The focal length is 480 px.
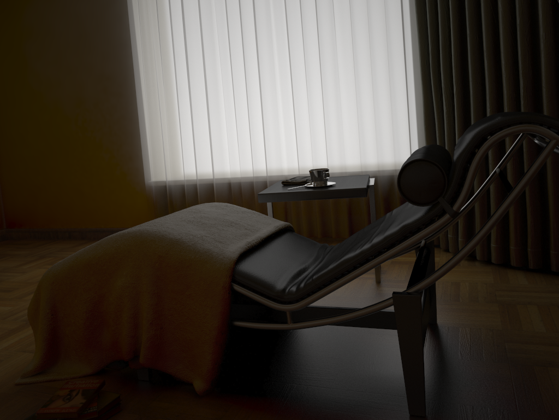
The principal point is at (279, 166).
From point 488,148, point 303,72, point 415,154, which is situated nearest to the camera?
point 488,148

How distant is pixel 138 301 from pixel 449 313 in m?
1.23

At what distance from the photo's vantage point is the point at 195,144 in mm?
3564

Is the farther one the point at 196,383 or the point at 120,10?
the point at 120,10

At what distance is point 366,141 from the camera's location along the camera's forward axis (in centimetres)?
314

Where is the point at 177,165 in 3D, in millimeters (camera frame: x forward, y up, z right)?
(3670, 8, -779)

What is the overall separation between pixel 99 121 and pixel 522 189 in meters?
3.53

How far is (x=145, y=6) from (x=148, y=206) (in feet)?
5.02

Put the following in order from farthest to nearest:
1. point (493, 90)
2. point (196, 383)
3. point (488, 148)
point (493, 90) > point (196, 383) > point (488, 148)

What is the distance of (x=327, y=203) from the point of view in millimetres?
3306

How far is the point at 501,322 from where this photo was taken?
1.85 metres

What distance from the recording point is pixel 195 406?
146 cm

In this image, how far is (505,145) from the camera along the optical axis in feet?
7.88

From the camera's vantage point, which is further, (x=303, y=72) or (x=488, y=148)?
(x=303, y=72)

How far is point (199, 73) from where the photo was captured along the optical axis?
3534 millimetres

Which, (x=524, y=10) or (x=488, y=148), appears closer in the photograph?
(x=488, y=148)

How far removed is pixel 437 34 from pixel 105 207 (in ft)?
9.61

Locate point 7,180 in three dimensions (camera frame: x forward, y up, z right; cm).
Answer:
(443, -13, -250)

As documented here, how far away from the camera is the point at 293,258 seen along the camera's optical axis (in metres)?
1.72

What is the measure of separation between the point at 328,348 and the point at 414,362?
1.67 ft

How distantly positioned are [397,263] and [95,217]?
8.64 ft

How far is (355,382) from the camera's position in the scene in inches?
59.5

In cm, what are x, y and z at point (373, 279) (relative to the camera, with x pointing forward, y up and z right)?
(247, -58, 48)
